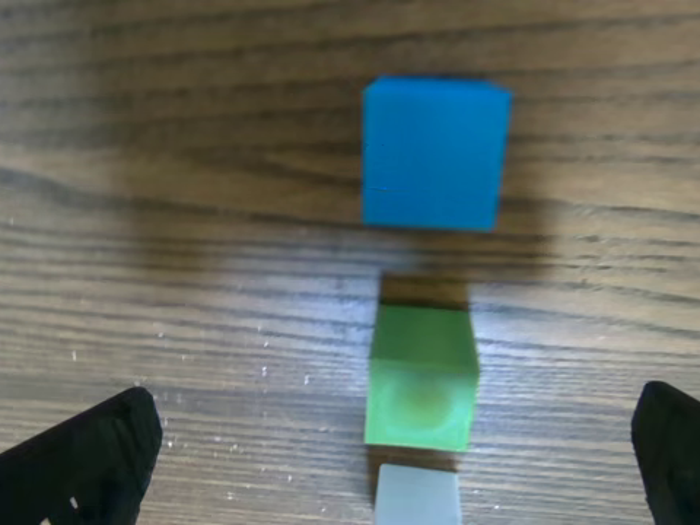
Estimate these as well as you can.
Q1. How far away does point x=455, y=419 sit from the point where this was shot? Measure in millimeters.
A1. 113

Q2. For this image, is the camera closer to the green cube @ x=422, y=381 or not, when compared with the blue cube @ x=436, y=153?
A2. Nope

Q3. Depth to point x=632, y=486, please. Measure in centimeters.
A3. 15.0

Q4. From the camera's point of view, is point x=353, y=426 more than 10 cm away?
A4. Yep

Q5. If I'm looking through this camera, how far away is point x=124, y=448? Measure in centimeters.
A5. 8.8

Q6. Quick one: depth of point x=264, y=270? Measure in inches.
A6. 5.3

